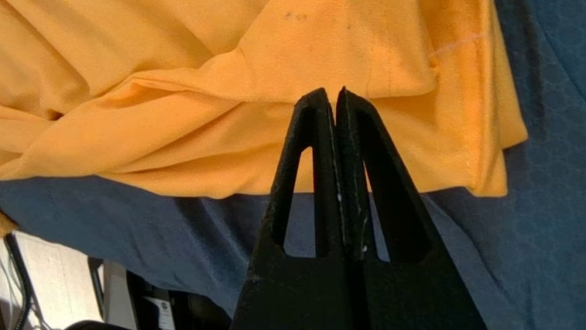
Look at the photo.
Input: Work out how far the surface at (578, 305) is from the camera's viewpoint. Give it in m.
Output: approx. 0.196 metres
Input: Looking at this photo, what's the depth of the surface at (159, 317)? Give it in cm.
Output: approx. 89.9 centimetres
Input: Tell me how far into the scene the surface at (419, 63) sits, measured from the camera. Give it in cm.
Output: approx. 15.6 centimetres
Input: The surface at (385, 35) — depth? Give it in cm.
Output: approx. 15.7 centimetres
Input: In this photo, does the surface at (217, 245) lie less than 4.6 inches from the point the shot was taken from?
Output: no
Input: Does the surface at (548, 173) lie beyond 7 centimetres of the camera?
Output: yes
